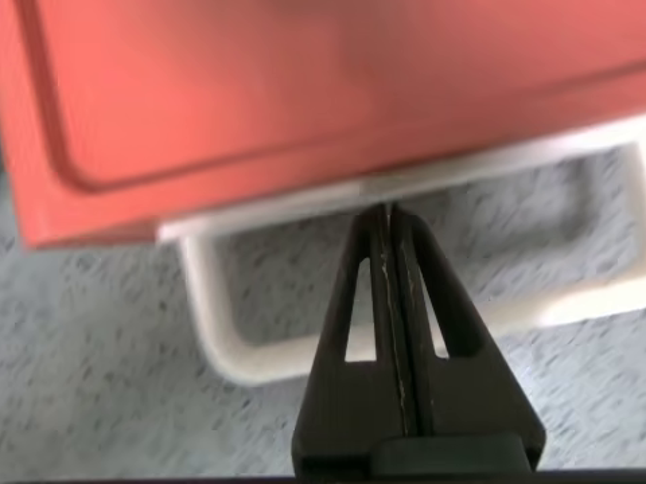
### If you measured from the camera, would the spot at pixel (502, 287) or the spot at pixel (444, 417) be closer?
The closer one is the spot at pixel (444, 417).

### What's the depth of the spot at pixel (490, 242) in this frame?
About 169 mm.

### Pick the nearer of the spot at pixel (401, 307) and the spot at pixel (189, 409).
Looks like the spot at pixel (401, 307).

